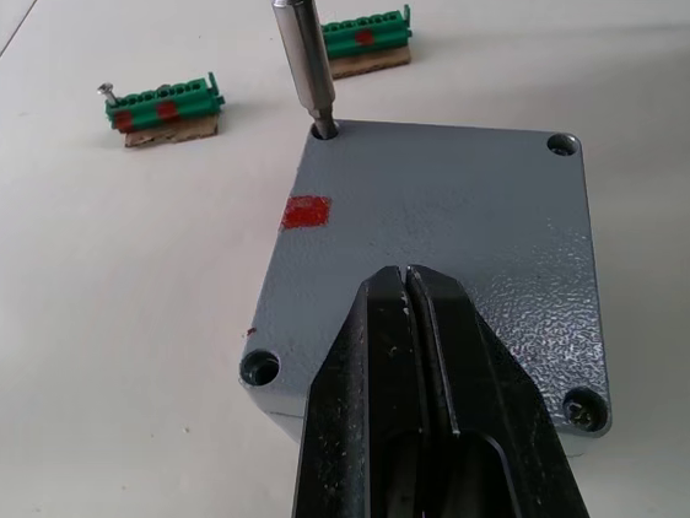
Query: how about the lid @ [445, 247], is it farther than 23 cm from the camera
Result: No.
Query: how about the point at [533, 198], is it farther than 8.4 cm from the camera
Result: Yes.
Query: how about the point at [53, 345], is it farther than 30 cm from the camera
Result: No.
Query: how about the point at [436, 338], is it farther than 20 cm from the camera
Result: No.
